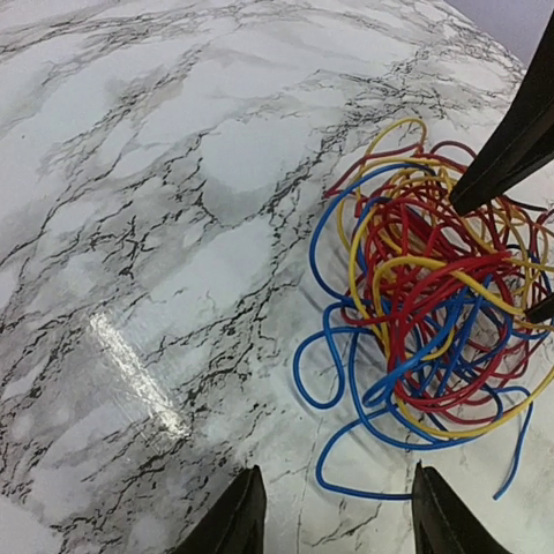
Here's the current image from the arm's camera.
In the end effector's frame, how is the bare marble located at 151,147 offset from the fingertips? left by 0.083 meters, up by 0.079 meters, forward by 0.103 meters
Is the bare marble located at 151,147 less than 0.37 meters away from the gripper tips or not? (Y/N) Y
